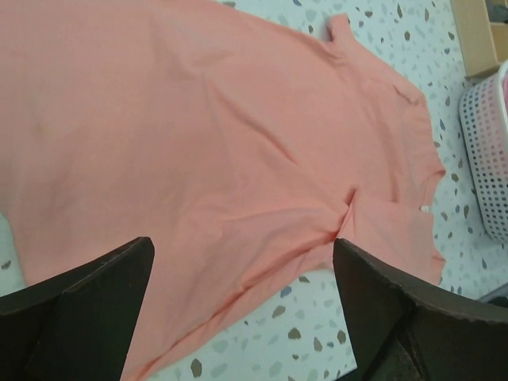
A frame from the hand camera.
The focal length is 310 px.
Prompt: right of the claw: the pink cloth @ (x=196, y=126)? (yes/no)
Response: no

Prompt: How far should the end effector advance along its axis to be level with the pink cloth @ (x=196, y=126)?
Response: 22.2 cm

